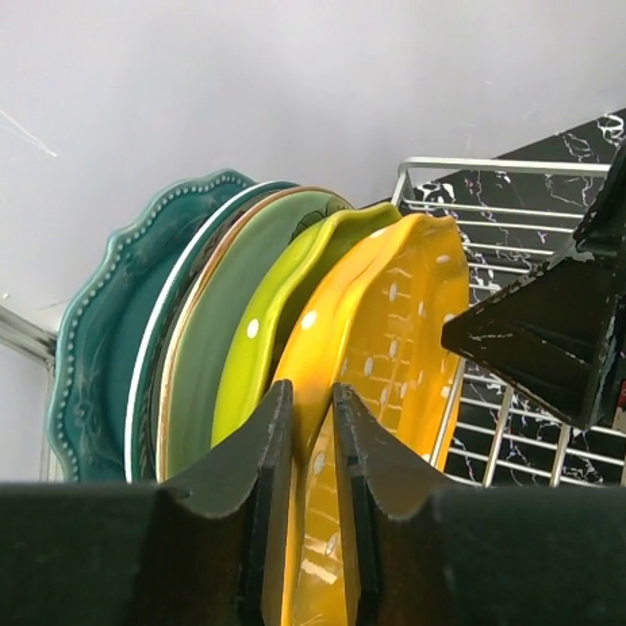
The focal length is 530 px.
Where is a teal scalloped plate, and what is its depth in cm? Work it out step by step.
Pixel: (102, 330)
Opposite edges: (63, 466), (188, 180)
Size in the image = sqrt((188 - 63)^2 + (466 - 180)^2) = 312 px
True size ≈ 13.3 cm
Distance from the camera = focal length * true size / size in the image = 530 * 13.3 / 312 = 22.6 cm
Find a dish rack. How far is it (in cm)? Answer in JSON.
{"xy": [507, 442], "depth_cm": 48.6}
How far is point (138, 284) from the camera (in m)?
0.229
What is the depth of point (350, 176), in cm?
62.0
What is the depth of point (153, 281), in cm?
23.5
